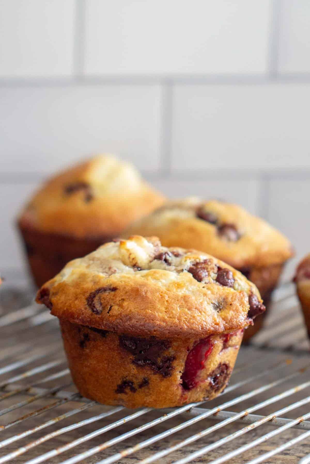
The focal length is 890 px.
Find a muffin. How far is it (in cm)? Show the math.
Position in the image: (151, 323)
Edge pixels: (38, 302), (252, 323)
Span in the image = √((252 − 38)² + (323 − 302)²) = 215 px
Real span ≈ 8.1 cm
Depth = focal length × real span / span in the image = 890 × 8.1 / 215 = 33.5 cm
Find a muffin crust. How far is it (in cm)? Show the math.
Position in the image: (152, 291)
Edge pixels: (44, 286), (260, 299)
Span in the image = √((260 − 44)² + (299 − 286)²) = 216 px
Real span ≈ 8.1 cm
Depth = focal length × real span / span in the image = 890 × 8.1 / 216 = 33.4 cm
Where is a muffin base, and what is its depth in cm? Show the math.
Position in the image: (148, 366)
Edge pixels: (68, 362), (231, 371)
Span in the image = √((231 − 68)² + (371 − 362)²) = 163 px
Real span ≈ 6.2 cm
Depth = focal length × real span / span in the image = 890 × 6.2 / 163 = 33.9 cm
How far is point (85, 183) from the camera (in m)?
0.497
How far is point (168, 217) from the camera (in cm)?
43.1
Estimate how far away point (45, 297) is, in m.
0.352
